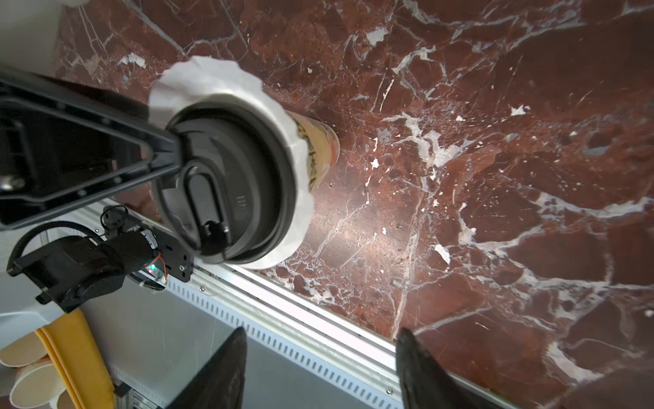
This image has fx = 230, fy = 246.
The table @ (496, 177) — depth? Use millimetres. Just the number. 245
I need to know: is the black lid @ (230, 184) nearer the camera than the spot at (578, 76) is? yes
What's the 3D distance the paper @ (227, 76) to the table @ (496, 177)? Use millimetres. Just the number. 271
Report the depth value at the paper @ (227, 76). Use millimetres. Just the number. 114
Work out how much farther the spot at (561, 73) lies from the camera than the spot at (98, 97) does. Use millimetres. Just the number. 55
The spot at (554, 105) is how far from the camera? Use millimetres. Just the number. 216
